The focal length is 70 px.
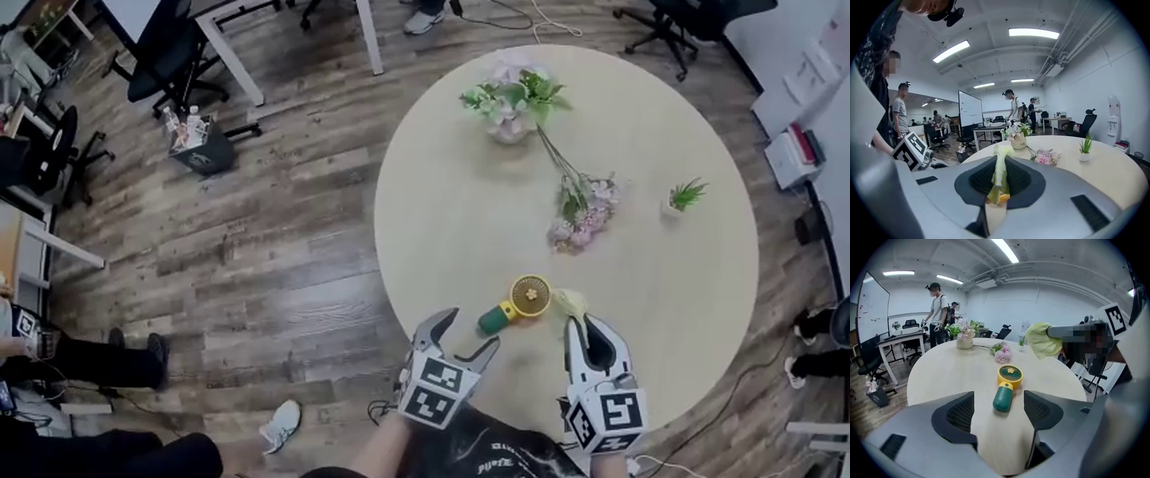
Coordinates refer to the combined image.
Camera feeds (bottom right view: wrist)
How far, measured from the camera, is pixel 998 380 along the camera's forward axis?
20.9 centimetres

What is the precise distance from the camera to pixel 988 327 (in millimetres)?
3508

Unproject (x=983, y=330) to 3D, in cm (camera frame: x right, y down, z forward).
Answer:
(-80.5, -139.9, 346.1)

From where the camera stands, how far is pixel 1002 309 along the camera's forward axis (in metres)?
2.879

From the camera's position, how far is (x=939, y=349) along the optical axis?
379 millimetres

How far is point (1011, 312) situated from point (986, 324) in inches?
56.84

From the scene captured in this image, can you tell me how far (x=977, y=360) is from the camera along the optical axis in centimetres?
33.6

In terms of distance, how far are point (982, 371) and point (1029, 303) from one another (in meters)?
3.217

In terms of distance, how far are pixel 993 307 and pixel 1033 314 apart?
6.436 ft

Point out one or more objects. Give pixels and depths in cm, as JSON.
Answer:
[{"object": "yellow-green cloth", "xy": [1042, 339], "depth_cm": 15.1}, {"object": "small hand fan", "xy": [1006, 387], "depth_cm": 16.9}]

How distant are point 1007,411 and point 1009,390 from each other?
0.161ft

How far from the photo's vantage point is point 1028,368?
33.3 cm

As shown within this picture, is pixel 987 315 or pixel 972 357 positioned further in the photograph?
pixel 987 315

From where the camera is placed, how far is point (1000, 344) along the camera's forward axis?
1.297 ft

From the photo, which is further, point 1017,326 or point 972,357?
point 1017,326

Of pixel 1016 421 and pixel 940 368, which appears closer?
pixel 1016 421

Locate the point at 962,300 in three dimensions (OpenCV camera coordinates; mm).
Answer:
(-2481, -3853, 3622)

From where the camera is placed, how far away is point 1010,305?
2.658 m
